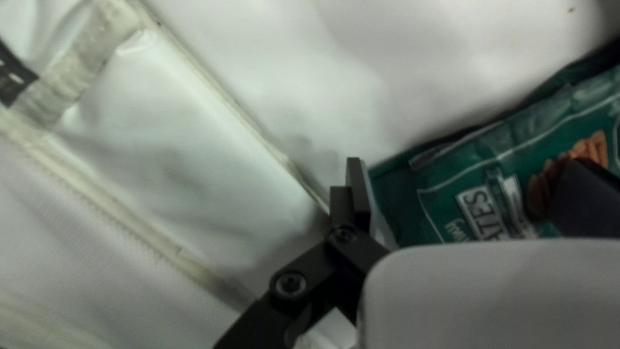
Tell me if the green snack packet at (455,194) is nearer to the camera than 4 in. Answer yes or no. No
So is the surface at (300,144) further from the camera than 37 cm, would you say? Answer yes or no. No
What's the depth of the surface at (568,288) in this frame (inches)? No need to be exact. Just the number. 3
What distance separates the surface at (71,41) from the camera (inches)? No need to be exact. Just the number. 5
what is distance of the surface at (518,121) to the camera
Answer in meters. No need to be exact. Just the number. 0.13
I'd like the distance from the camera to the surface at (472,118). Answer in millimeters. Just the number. 148
